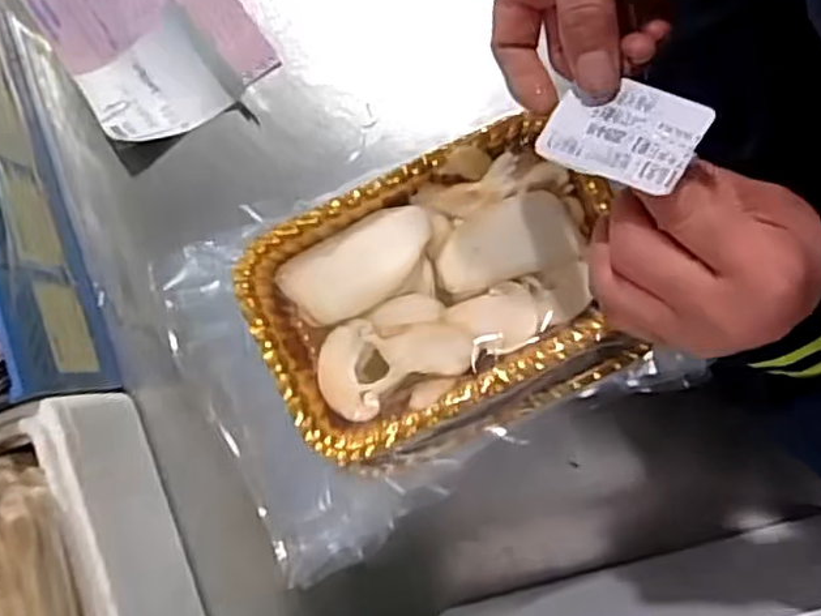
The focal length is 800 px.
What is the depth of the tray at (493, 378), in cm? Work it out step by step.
Opposite edges: (262, 360), (614, 195)
Physical span ≈ 19.9 cm
Span in the image = sqrt((614 - 262)^2 + (360 - 195)^2) = 389 px
Depth = focal length * physical span / span in the image = 800 * 19.9 / 389 = 40.9 cm
